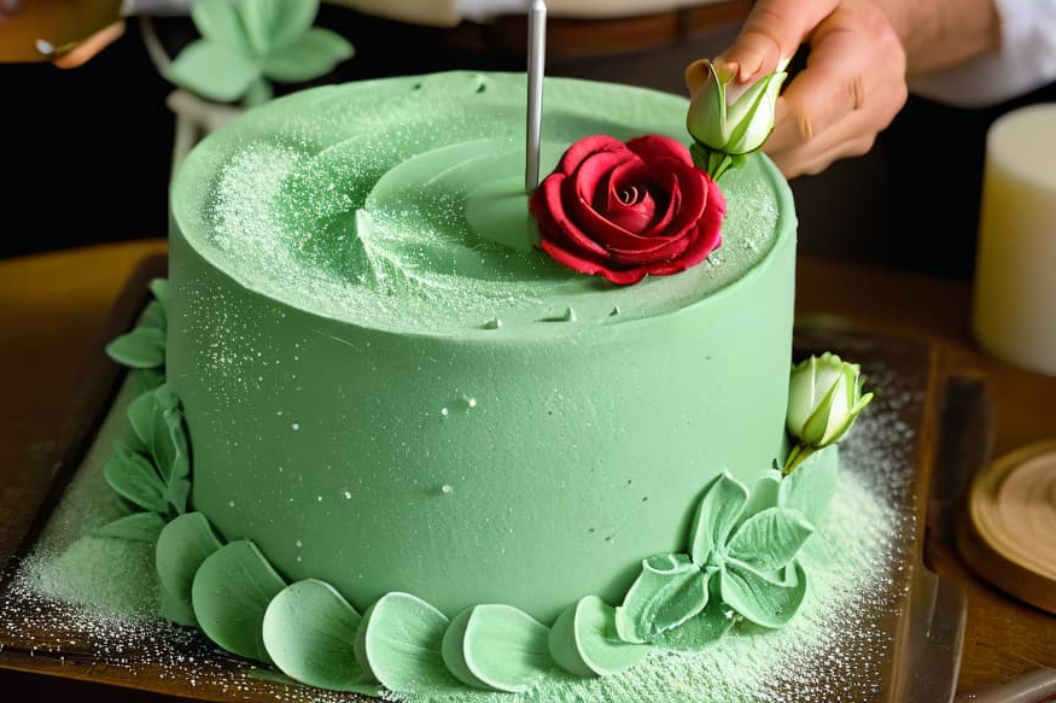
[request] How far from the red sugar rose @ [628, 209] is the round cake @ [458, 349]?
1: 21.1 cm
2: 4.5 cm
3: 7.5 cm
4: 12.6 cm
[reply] 3
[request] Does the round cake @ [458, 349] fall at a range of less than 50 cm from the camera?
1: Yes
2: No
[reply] 2
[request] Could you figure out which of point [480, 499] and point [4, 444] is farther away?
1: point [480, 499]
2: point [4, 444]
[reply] 2
